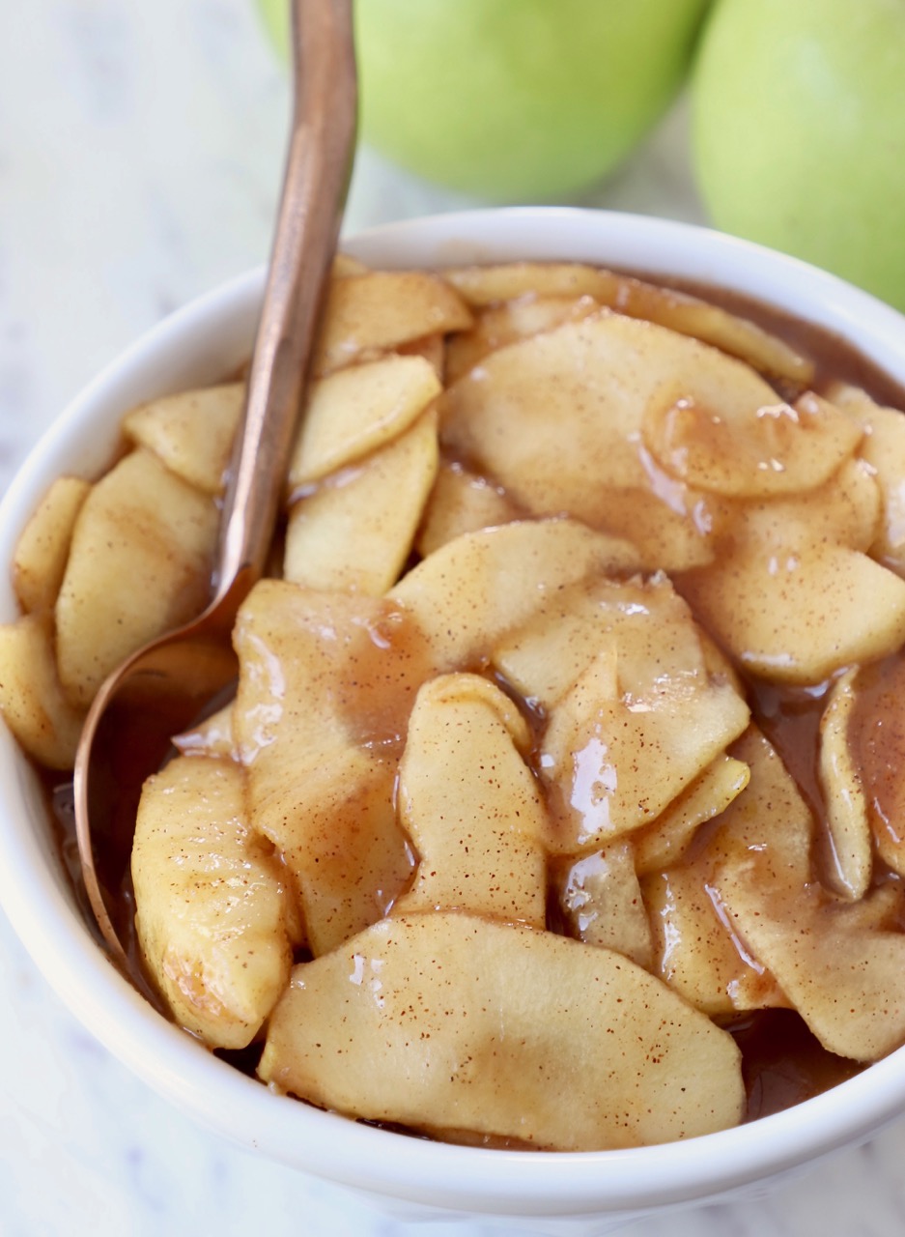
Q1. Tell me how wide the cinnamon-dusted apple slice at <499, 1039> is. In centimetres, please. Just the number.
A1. 2.7

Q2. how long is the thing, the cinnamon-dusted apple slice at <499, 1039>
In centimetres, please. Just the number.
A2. 6.0

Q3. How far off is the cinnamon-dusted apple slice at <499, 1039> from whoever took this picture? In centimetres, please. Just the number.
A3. 27.9

